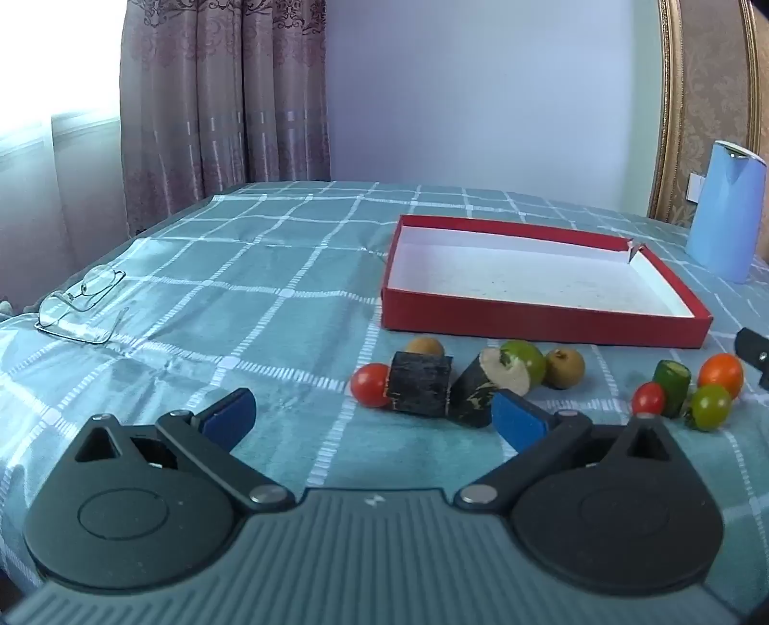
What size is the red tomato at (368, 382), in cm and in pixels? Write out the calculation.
Real span ≈ 2.5 cm
Endpoints: (368, 364), (369, 407)
Span in the image = √((369 − 368)² + (407 − 364)²) = 43 px
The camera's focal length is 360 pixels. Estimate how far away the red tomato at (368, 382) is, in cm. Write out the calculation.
Distance = focal length × real span / span in the image = 360 × 2.5 / 43 = 20.9 cm
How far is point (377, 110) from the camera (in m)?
1.203
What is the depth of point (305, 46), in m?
1.098
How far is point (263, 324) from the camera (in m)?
0.276
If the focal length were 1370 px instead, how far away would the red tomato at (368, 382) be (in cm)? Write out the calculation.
Distance = focal length × real span / span in the image = 1370 × 2.5 / 43 = 79.7 cm
